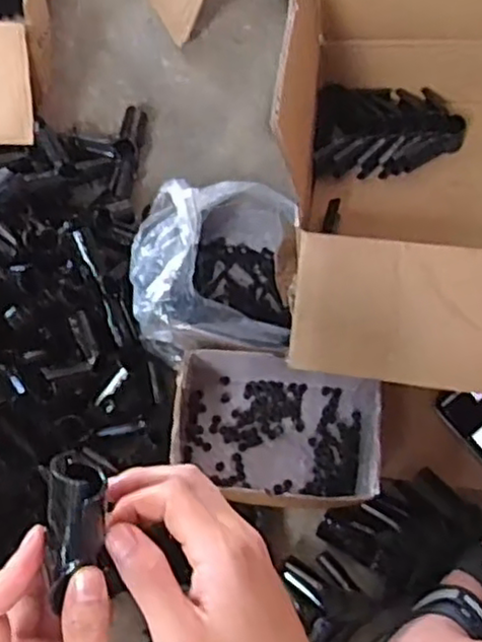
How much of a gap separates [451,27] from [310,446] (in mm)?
500

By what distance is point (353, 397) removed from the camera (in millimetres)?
820

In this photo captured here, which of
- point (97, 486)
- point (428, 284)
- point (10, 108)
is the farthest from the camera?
point (10, 108)

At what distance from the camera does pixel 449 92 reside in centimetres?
84.7

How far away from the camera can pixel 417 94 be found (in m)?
0.873

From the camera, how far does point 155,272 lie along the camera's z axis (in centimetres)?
75.9

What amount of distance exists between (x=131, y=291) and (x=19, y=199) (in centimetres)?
15.9

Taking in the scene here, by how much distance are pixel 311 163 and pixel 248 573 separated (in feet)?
1.986

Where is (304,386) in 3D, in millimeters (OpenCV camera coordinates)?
(75, 77, 823)

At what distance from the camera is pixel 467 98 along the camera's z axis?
83.4 centimetres

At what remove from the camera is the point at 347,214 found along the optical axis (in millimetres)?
833

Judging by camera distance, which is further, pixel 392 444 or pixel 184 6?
pixel 184 6

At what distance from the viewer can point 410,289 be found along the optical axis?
2.246ft

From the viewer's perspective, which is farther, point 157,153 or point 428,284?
point 157,153

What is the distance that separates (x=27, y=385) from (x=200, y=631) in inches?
17.09

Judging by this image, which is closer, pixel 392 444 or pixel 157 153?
pixel 392 444

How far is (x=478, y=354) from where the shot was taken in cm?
67.8

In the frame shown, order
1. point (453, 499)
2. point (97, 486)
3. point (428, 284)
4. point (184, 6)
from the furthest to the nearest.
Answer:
point (184, 6), point (453, 499), point (428, 284), point (97, 486)

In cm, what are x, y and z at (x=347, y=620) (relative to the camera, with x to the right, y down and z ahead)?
(10.8, 30.3, 70.5)

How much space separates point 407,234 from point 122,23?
512 mm

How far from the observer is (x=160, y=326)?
0.747 meters

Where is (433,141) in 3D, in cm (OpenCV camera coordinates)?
(21.7, -20.2, 80.6)

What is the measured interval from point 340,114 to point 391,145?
8.9cm
